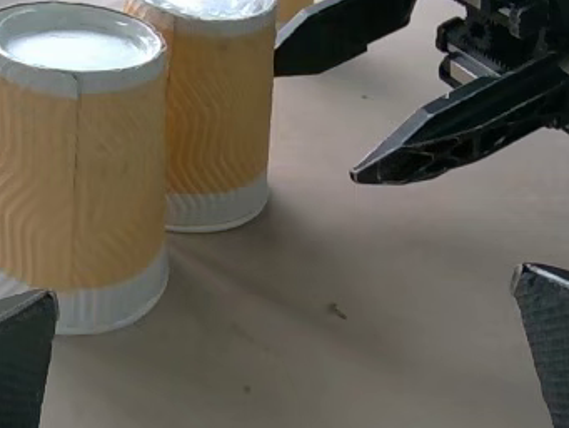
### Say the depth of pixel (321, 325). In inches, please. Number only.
9.0

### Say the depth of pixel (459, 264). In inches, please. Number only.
10.8

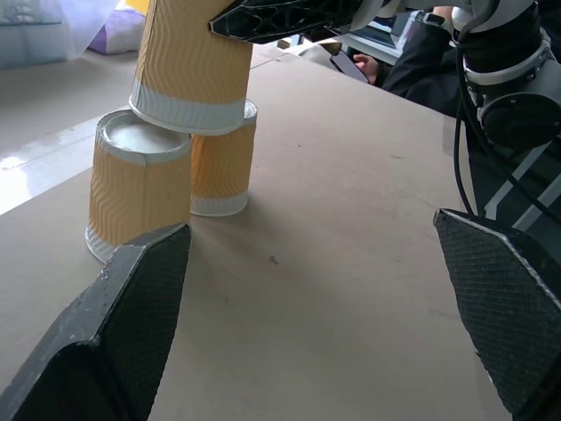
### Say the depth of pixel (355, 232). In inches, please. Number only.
12.5

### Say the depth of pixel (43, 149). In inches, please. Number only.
11.5

